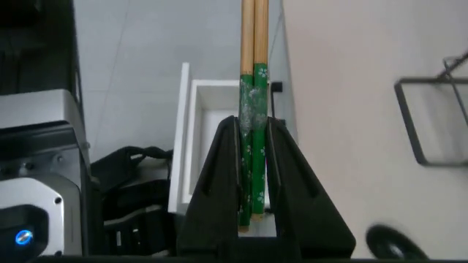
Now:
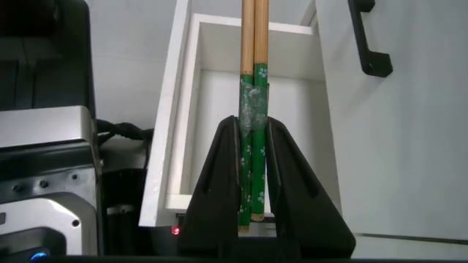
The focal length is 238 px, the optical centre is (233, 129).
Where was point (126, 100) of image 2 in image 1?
[150, 125]
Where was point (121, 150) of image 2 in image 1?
[150, 166]
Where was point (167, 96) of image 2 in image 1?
[178, 140]
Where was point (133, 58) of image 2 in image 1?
[153, 90]
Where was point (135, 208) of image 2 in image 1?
[162, 206]
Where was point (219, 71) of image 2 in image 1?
[214, 110]
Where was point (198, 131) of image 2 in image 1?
[201, 153]
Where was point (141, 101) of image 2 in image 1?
[161, 124]
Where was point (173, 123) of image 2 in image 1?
[183, 154]
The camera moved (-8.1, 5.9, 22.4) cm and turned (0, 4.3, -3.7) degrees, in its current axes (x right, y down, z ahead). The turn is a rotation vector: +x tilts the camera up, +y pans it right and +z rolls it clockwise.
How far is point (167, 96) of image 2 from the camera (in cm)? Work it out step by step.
Same point in image 1: (178, 140)
Lens distortion: small
Corrected for the turn = (178, 140) rotated by (0, -4.3, 3.7) degrees = (158, 136)
Disparity in y = 136 - 96 = 40 px
Pixels from centre = 136 - 129 = 7 px
Depth = (focal length × move down - pixels from centre × move ahead) / disparity = (238 × 5.9 - 7 × 22.4) / 40 = (1404.2 - 156.8) / 40 = 1247.4 / 40 = 31.2 cm
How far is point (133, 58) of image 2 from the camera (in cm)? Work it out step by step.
Same point in image 1: (153, 90)
Lens distortion: small
Corrected for the turn = (153, 90) rotated by (0, -4.3, 3.7) degrees = (135, 83)
Disparity in y = 83 - 58 = 25 px
Pixels from centre = 83 - 129 = -46 px
Depth = (focal length × move down - pixels from centre × move ahead) / disparity = (238 × 5.9 - (-46) × 22.4) / 25 = (1404.2 - (-1030.4)) / 25 = 2434.6 / 25 = 97.4 cm
